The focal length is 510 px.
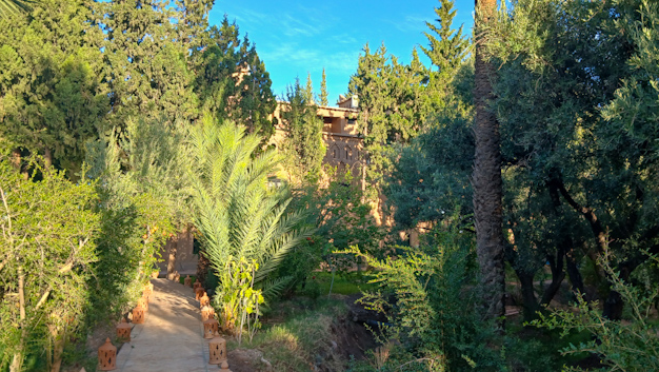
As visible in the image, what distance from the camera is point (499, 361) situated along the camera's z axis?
6.70 meters

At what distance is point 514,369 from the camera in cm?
931

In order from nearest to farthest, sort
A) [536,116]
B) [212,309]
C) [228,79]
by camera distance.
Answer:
[536,116]
[212,309]
[228,79]

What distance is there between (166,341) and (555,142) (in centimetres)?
799

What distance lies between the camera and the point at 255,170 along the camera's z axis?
13803 mm

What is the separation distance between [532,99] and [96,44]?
19.6 metres

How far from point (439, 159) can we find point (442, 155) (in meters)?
0.14

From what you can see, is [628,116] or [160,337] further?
[160,337]

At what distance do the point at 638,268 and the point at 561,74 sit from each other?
212 inches

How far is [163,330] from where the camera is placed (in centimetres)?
1061

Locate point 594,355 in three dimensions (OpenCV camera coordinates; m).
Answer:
(5.49, 3.51, 10.37)

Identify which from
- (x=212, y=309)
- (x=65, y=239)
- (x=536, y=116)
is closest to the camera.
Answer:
(x=65, y=239)

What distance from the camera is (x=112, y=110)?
73.0ft

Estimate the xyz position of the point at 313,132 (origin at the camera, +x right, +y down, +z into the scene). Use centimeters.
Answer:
(-82, -272, 2575)

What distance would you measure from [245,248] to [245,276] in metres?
0.68

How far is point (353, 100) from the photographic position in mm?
38097

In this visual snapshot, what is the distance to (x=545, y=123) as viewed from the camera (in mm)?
8746

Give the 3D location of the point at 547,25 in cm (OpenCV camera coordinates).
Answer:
(372, -272, 859)

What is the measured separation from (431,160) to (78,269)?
8492mm

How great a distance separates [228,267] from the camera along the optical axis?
10330 millimetres

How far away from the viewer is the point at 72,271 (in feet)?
21.0

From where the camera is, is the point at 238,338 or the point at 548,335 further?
the point at 548,335
